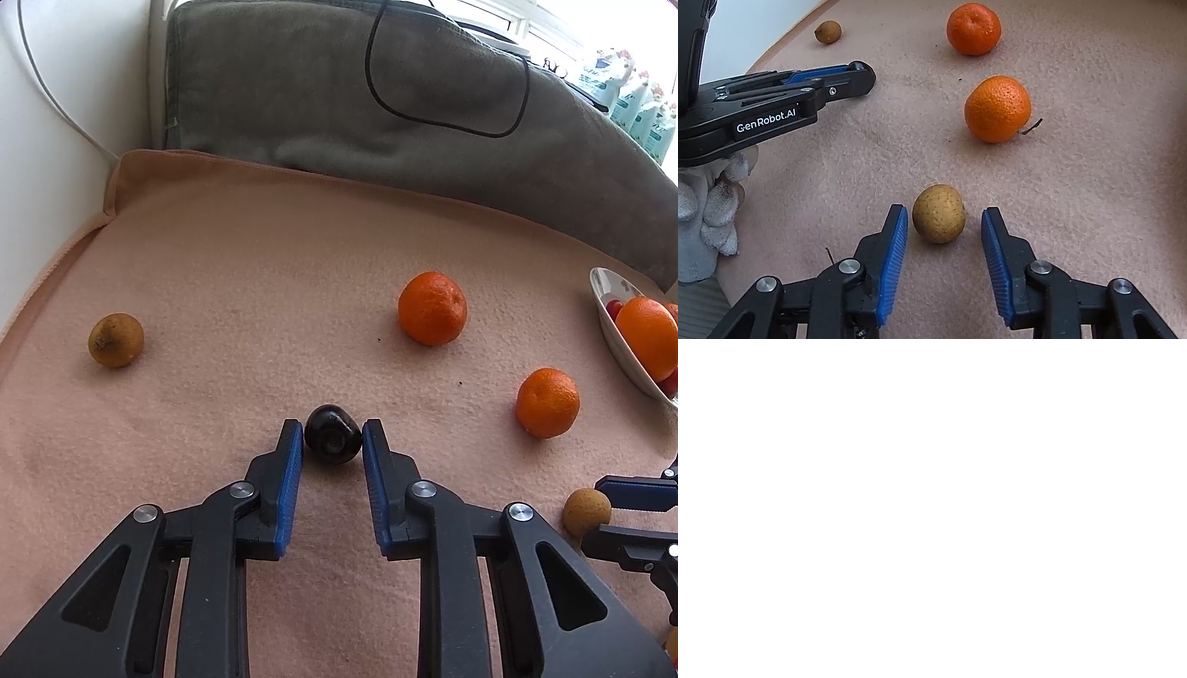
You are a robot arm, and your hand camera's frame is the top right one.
Input: is the small tan speckled round fruit at <939, 213> over 3.5 cm wide
Reply YES or NO.
Output: NO.
Input: Checking: how far is the small tan speckled round fruit at <939, 213> from my camera right now?
Output: 11.8 cm.
